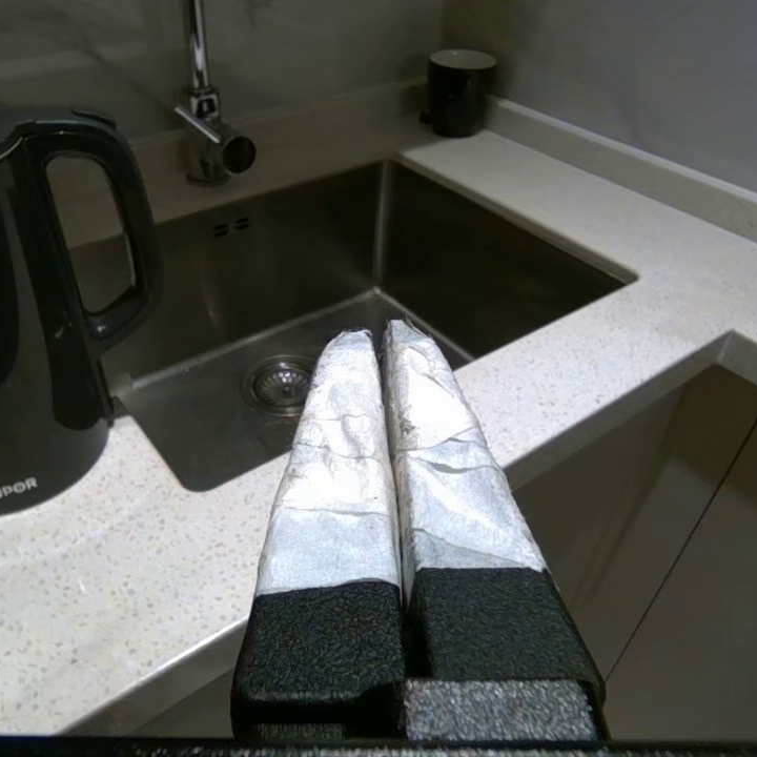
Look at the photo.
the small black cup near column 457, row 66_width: 7.8 centimeters
